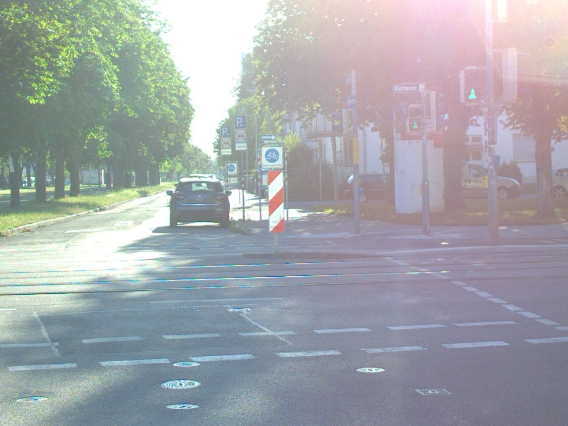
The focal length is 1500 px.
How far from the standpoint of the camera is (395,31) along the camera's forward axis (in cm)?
3676

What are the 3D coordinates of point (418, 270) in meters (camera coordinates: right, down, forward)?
(1.81, 0.77, 20.23)

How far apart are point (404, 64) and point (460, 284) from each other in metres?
19.7

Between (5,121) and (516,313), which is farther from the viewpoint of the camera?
(5,121)

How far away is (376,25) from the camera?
4400cm

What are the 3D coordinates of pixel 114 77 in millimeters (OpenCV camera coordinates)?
(-7784, -6211, 68670)

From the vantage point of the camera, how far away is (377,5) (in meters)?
43.0

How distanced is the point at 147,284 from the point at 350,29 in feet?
90.6

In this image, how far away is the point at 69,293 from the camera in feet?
57.9

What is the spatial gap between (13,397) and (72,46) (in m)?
45.8

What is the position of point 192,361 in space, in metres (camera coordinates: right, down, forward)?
(-0.71, 1.16, 11.72)

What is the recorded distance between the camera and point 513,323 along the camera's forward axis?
46.1 feet

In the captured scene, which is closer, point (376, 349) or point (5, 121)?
point (376, 349)

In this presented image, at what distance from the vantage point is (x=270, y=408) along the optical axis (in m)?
9.67

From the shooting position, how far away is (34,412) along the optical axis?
31.6ft

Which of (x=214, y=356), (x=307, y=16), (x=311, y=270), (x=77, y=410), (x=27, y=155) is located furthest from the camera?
(x=27, y=155)

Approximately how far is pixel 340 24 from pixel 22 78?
13354 millimetres

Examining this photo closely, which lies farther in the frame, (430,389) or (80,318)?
(80,318)

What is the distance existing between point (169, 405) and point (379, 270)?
35.4ft

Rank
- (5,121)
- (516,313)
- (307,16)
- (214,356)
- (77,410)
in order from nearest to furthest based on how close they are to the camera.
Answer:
(77,410) → (214,356) → (516,313) → (307,16) → (5,121)

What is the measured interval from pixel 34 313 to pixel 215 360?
433cm

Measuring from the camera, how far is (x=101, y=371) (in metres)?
11.4

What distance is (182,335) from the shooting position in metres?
13.4
